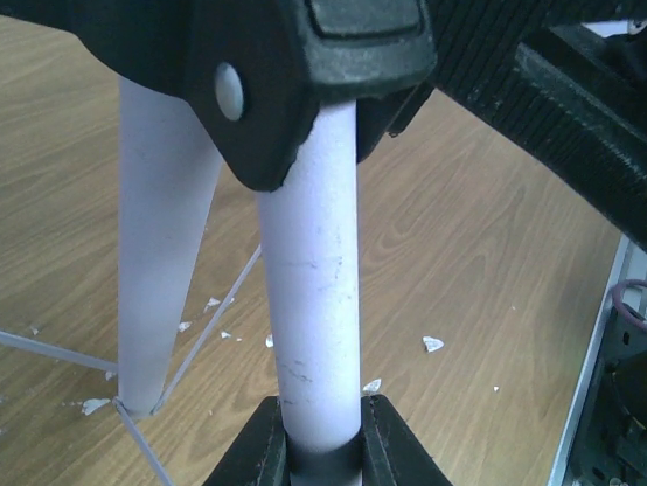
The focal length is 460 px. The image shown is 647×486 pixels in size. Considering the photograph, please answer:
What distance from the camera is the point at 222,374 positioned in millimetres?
278

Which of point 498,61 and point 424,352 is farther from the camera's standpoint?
point 424,352

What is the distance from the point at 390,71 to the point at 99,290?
0.908 feet

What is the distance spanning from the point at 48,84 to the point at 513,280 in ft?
1.378

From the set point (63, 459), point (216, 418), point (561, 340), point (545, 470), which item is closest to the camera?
point (63, 459)

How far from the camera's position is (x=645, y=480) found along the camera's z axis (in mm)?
335

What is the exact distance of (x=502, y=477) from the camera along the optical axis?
0.306m

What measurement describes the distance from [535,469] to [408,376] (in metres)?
0.113

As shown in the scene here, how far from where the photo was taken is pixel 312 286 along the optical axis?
6.1cm

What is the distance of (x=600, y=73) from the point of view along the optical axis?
0.088 metres

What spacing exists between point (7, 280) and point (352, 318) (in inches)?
10.71

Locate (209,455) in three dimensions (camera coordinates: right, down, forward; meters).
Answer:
(-0.064, 0.118, 0.250)

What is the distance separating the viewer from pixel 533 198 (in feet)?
1.651

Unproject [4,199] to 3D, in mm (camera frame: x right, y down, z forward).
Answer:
(-202, -28, 289)

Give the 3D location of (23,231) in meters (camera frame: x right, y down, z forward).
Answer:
(-0.186, -0.007, 0.282)

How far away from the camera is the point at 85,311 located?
0.270m

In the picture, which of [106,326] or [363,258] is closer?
[106,326]

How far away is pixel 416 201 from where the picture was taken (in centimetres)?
42.9

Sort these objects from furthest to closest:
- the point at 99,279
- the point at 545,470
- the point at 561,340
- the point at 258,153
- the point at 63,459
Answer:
the point at 561,340
the point at 545,470
the point at 99,279
the point at 63,459
the point at 258,153

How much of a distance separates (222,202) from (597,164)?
0.997 ft

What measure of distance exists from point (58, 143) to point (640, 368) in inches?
18.59

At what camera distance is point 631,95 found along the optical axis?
0.305 ft

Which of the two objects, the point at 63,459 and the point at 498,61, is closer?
the point at 498,61
